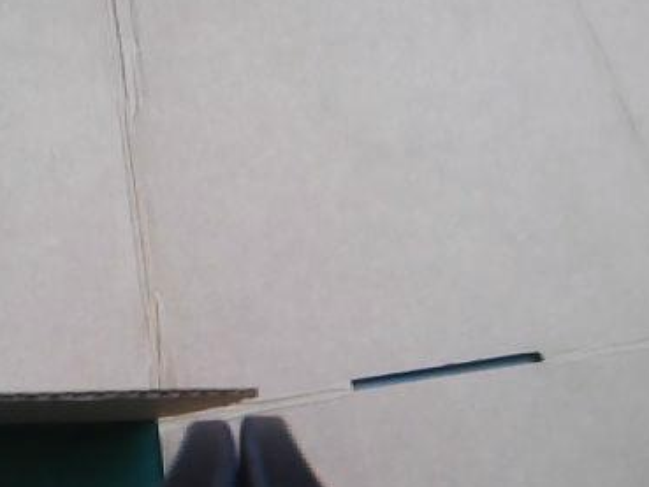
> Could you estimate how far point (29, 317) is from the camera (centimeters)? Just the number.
25.7
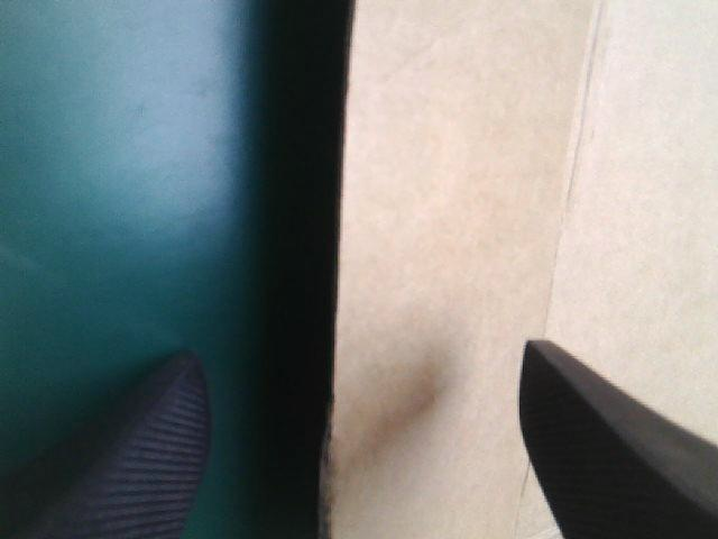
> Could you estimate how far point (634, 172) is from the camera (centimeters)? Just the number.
18.8
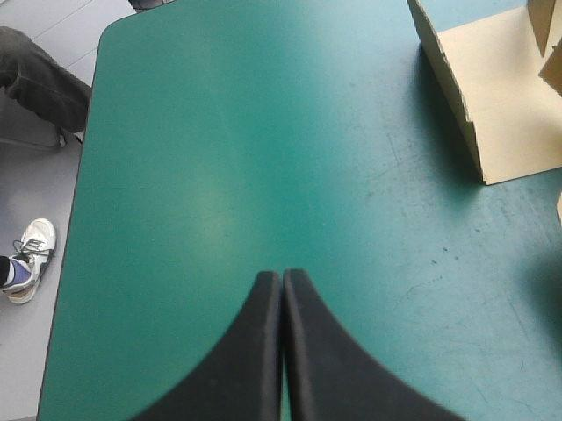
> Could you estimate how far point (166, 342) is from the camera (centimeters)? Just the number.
37.2
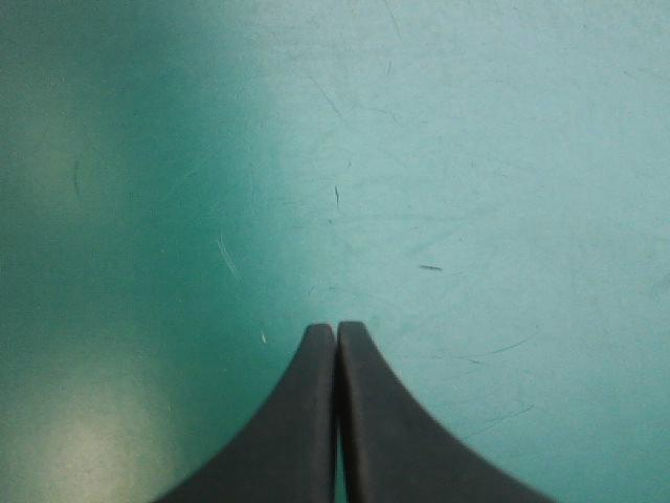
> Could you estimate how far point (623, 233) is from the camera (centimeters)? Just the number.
22.0
